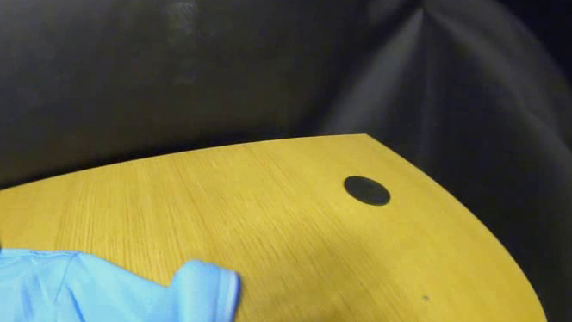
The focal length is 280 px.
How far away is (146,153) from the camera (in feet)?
0.97

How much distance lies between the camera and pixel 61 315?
0.10m

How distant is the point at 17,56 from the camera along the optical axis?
15.2 cm

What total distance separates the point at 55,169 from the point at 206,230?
208mm

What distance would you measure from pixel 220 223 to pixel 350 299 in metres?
0.11

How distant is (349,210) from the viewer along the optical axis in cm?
24.1

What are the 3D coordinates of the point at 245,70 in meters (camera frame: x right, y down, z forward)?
(-0.040, -0.124, 0.314)

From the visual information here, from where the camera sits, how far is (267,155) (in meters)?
0.31

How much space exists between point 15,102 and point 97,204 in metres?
0.16

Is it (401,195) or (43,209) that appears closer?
(43,209)

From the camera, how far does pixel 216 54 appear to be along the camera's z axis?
28.3 cm

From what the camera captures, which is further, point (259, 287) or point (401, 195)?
point (401, 195)

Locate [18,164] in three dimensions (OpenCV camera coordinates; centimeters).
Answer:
(-28.4, -1.7, 19.8)

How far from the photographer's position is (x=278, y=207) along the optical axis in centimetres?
22.8

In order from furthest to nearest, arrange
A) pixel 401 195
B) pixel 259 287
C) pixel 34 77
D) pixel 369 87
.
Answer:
pixel 369 87
pixel 401 195
pixel 34 77
pixel 259 287

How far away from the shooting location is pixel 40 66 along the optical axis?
0.570ft

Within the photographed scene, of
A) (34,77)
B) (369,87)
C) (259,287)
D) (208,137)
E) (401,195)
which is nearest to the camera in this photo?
(259,287)

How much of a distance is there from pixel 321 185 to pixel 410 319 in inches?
6.36

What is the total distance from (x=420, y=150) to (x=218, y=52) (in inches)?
22.68

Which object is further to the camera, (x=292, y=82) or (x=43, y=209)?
(x=292, y=82)

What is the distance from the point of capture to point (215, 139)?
1.120 feet

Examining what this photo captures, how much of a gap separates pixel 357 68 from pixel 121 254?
0.43 metres

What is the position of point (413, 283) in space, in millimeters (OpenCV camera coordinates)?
(105, 92, 174)
